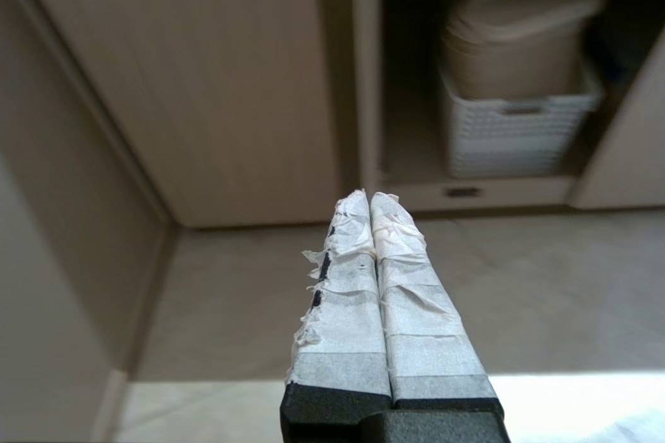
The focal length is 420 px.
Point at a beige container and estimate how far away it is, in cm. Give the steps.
Pixel: (510, 37)
Edges: (442, 48), (578, 48)
Size in the image = 578 - 442 = 136 px
Actual size: about 23.4 cm
Depth = focal length * actual size / size in the image = 420 * 23.4 / 136 = 72.3 cm
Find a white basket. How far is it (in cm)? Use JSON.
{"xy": [510, 136], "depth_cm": 81.8}
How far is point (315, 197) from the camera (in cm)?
85.7
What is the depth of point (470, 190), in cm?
86.3
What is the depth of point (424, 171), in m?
0.922
